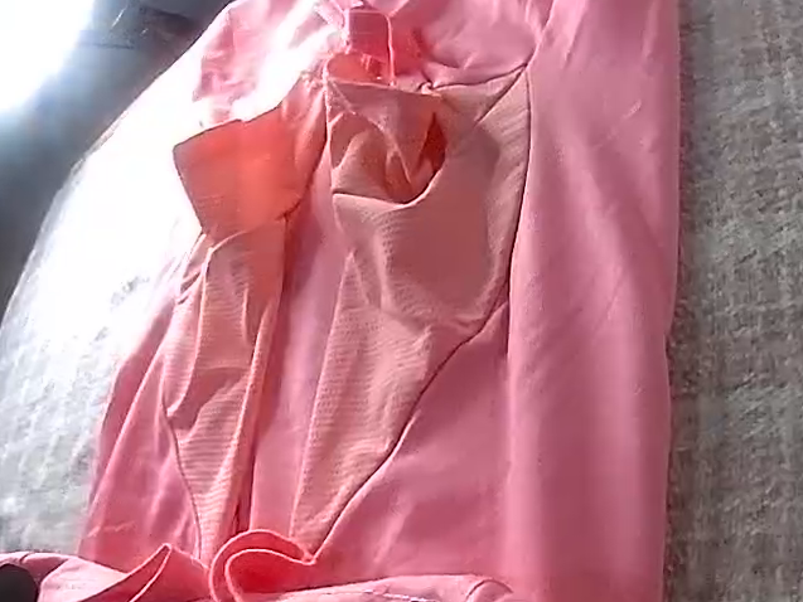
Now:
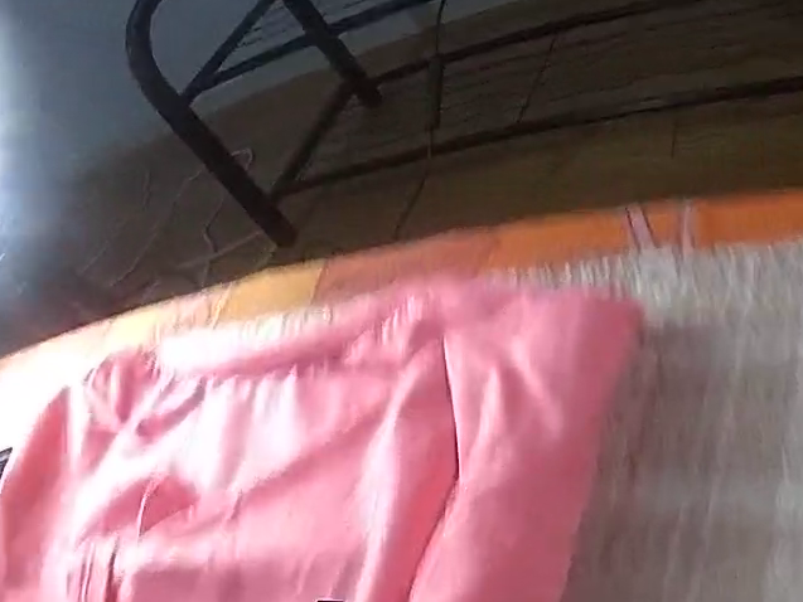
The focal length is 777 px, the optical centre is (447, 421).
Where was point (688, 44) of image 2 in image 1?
out of view
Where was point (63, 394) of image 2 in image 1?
[230, 21]
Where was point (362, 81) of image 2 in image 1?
out of view
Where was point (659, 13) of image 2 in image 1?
out of view
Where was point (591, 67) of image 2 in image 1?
out of view
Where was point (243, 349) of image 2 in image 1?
out of view
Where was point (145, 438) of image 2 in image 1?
out of view
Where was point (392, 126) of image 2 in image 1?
out of view
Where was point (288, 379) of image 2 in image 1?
out of view
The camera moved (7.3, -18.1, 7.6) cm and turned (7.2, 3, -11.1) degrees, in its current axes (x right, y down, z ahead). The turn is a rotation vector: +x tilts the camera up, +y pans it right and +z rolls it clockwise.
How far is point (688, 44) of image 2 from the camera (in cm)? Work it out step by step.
Same point in image 1: out of view, so can't triangulate
Depth ~ 79.0 cm
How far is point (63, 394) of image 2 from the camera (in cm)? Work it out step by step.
Same point in image 1: (230, 21)
Lens distortion: too large to triangulate
Depth ~ 31.7 cm
